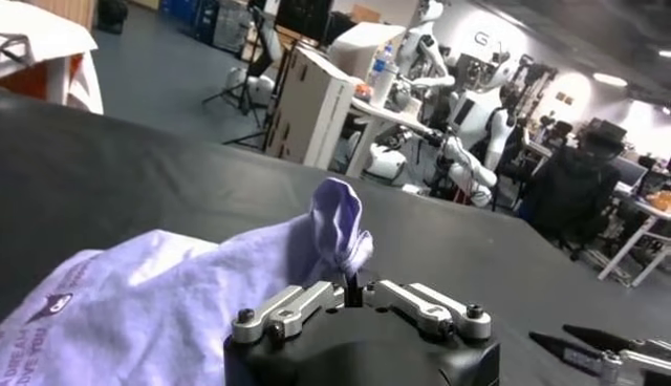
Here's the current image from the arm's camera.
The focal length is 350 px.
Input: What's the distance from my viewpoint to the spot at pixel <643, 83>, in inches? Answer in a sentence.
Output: Looking through the camera, the spot at pixel <643, 83> is about 201.2 inches away.
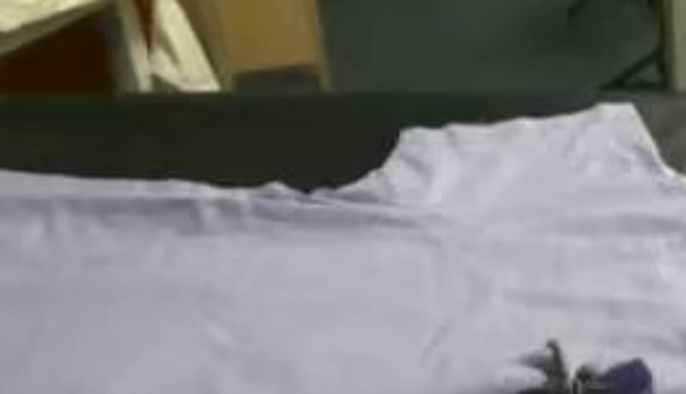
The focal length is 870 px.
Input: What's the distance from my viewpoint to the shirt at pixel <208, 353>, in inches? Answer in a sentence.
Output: Looking through the camera, the shirt at pixel <208, 353> is about 15.1 inches away.
